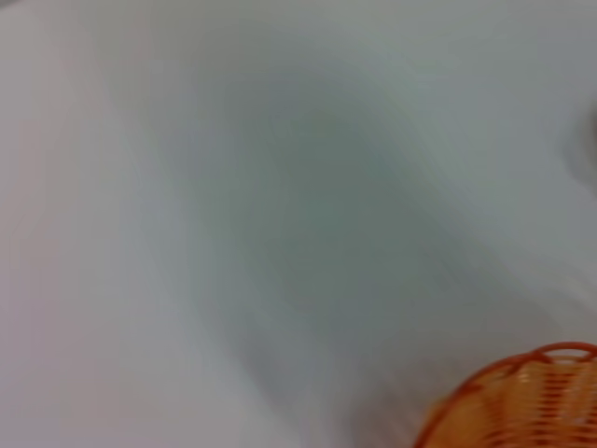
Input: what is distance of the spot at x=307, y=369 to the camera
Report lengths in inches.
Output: Approx. 9.6 inches.
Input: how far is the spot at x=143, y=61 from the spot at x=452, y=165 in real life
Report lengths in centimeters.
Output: Approx. 17.0 centimeters.
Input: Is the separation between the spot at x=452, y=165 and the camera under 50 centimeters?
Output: Yes.
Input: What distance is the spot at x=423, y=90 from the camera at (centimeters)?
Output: Approx. 32.2 centimeters.
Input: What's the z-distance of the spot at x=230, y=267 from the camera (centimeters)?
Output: Approx. 25.6 centimeters.
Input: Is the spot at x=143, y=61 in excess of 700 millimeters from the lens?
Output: No.
